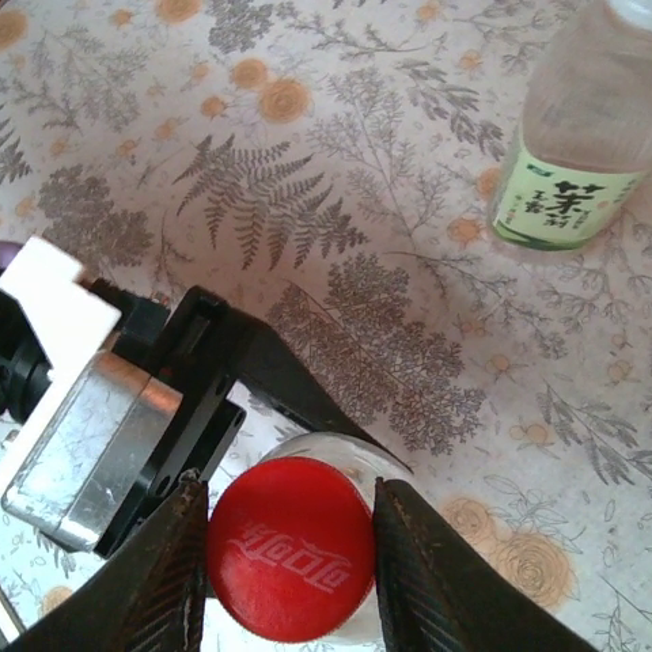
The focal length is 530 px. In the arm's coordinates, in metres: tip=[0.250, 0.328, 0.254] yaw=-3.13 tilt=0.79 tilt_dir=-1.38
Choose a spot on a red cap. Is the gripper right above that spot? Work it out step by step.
Red cap: pixel (291, 548)
Where the gripper would land: (291, 508)
Offset right in the picture ≈ 0.000 m
Offset up in the picture ≈ -0.007 m
Picture right, in the arm's axes = (cos(yaw), sin(yaw)) = (cos(-3.13), sin(-3.13)) = (-1.000, -0.012)
Picture up, in the arm's axes = (-sin(yaw), cos(yaw)) = (0.012, -1.000)
Move = offset right × picture right + offset up × picture up = 0.000 × (-1.000, -0.012) + (-0.007) × (0.012, -1.000) = (0.000, 0.007) m
New position = tip + move = (0.250, 0.328) + (0.000, 0.007) = (0.250, 0.335) m
Distance to move = √(0.000² + 0.007²) = 0.007 m
Lined up (within 0.02 m)? 0.007 < 0.02, so yes
